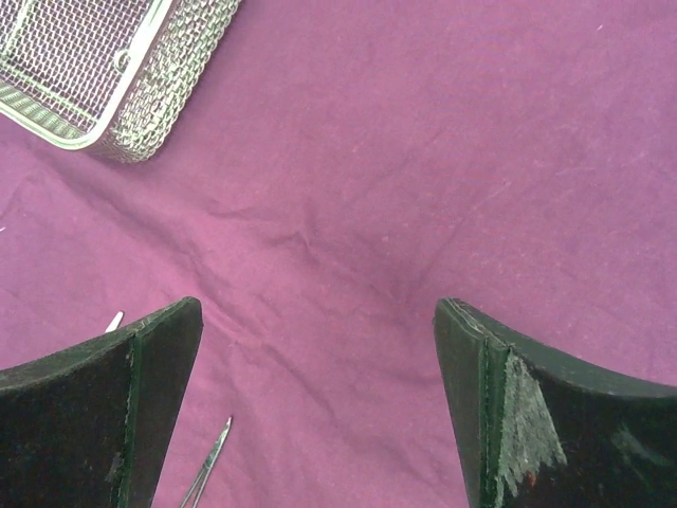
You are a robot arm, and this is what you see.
| the spot at pixel column 138, row 453 farther than the spot at pixel column 560, row 434 by | 2.9cm. |
| the spot at pixel column 557, row 413 or the spot at pixel column 78, row 145 in front | The spot at pixel column 557, row 413. |
| the spot at pixel column 42, row 192 depth value | 33.0cm. |
| the spot at pixel column 555, row 80 distance from viewpoint | 25.9cm. |
| spatial distance the spot at pixel column 555, row 80 to the spot at pixel column 560, row 434 | 25.7cm. |
| distance from camera to the spot at pixel column 143, row 241 | 31.1cm. |
